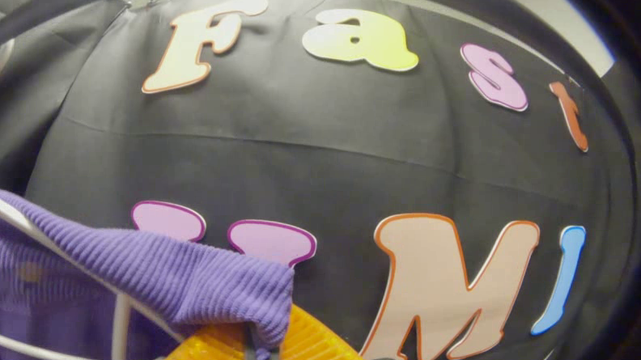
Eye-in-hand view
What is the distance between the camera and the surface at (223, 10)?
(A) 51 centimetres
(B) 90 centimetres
A

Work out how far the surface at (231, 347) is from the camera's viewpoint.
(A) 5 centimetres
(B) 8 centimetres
B

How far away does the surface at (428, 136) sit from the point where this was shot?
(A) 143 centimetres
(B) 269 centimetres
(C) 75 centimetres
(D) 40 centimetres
D

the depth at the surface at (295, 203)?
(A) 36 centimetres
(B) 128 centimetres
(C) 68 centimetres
A

